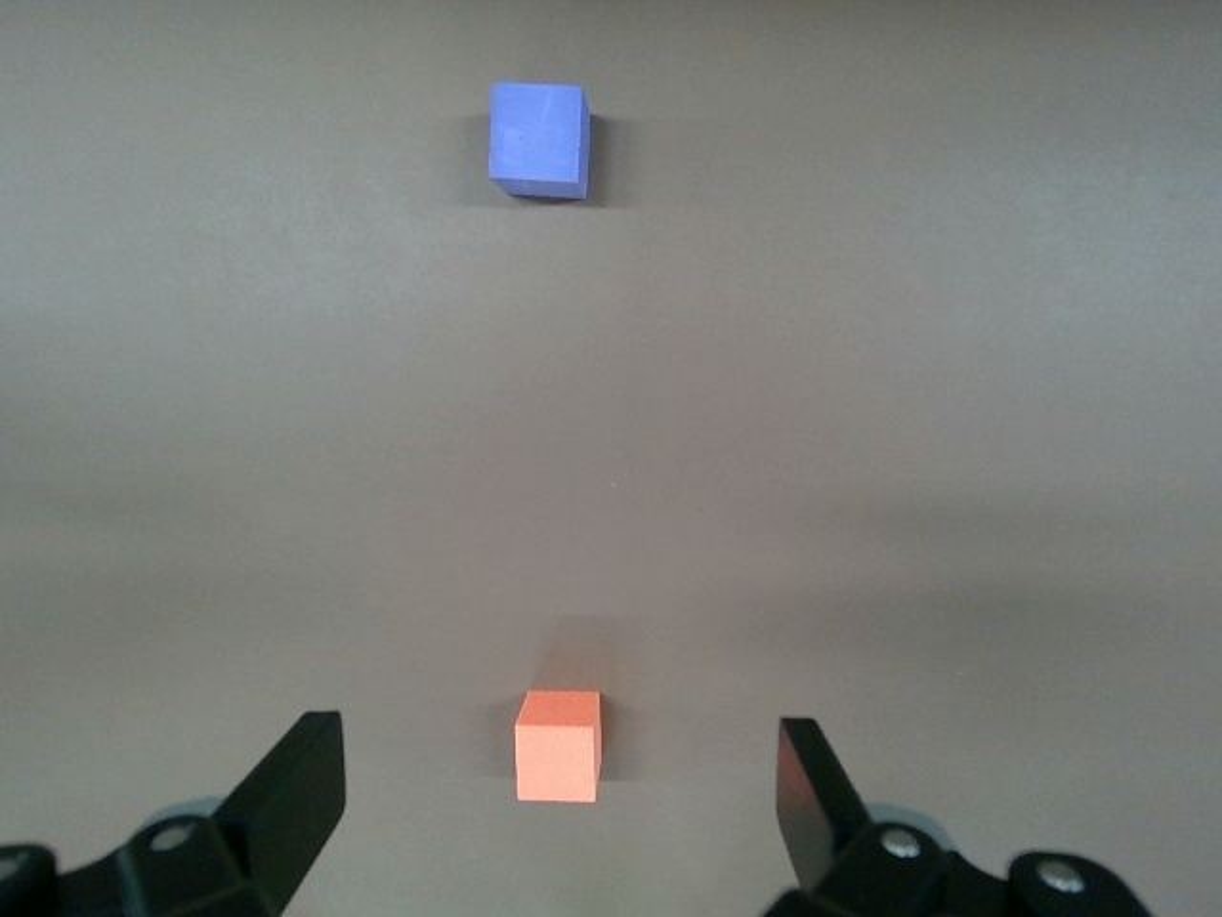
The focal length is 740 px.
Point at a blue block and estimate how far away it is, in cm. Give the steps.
Pixel: (541, 123)
Opposite edges: (492, 139), (589, 142)
Size in pixels = sqrt((589 - 492)^2 + (142 - 139)^2) = 97 px
Real size: about 6.4 cm
Depth = focal length * real size / size in pixels = 740 * 6.4 / 97 = 48.8 cm
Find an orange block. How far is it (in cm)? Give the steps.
Pixel: (558, 730)
Opposite edges: (558, 692), (558, 801)
Size in pixels = 801 - 692 = 109 px
Real size: about 8.2 cm
Depth = focal length * real size / size in pixels = 740 * 8.2 / 109 = 55.7 cm
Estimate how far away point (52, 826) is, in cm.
66.0
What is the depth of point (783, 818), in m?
0.142
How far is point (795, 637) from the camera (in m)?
0.596
